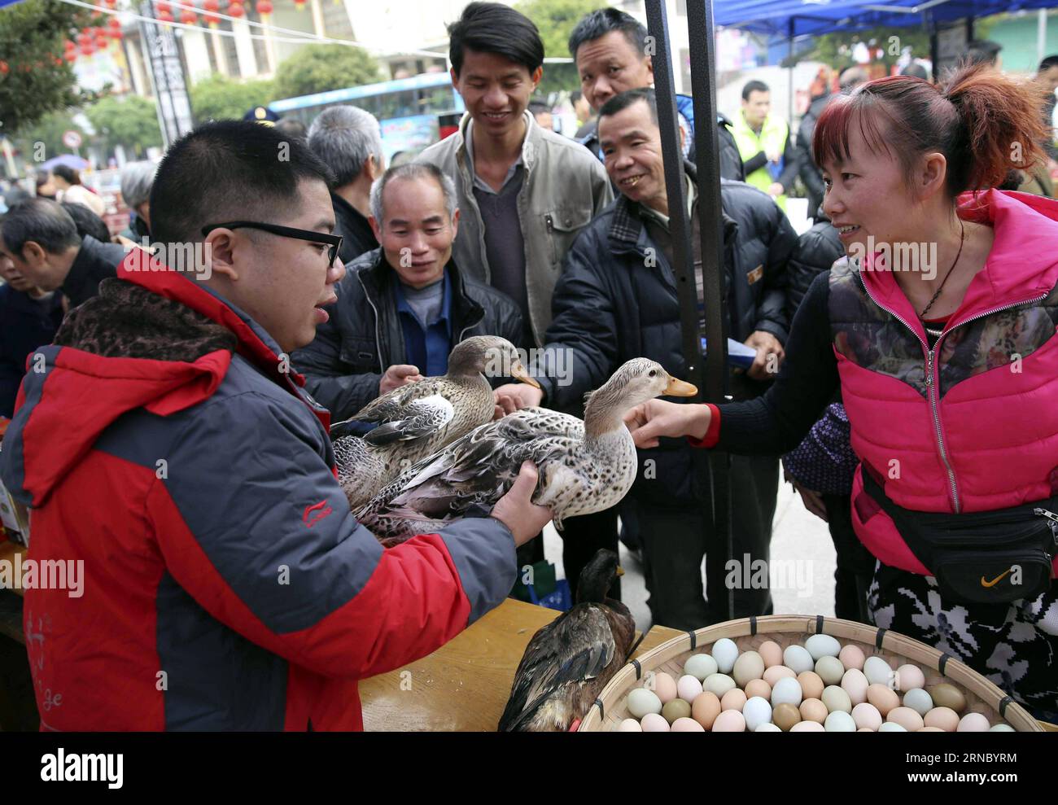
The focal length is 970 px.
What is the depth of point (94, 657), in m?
1.070
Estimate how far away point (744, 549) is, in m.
1.849
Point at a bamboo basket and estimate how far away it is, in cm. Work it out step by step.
Position in the image: (799, 634)
Edges: (621, 669), (1037, 723)
Size in the image = sqrt((1037 - 621)^2 + (723 - 669)^2) = 419 px
Actual size: about 58.2 cm
Distance = focal length * actual size / size in the image = 970 * 58.2 / 419 = 134.7 cm
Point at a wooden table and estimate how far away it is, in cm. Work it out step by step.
Position in the image: (465, 675)
Edges: (366, 716), (674, 631)
Size in the image = sqrt((674 - 366)^2 + (716 - 631)^2) = 320 px
Actual size: about 52.6 cm
Distance = focal length * actual size / size in the image = 970 * 52.6 / 320 = 159.4 cm
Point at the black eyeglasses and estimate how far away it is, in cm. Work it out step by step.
Position in the image: (284, 233)
Edges: (203, 226), (341, 244)
Size in the image = sqrt((341 - 203)^2 + (244 - 226)^2) = 139 px
Actual size: about 16.8 cm
Distance = focal length * actual size / size in the image = 970 * 16.8 / 139 = 117.2 cm
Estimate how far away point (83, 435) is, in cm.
101.4
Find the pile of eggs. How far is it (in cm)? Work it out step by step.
Position in the image: (797, 695)
Edges: (630, 692), (1011, 727)
Size in the image = sqrt((1011 - 630)^2 + (727 - 692)^2) = 383 px
Actual size: about 52.1 cm
Distance = focal length * actual size / size in the image = 970 * 52.1 / 383 = 132.0 cm
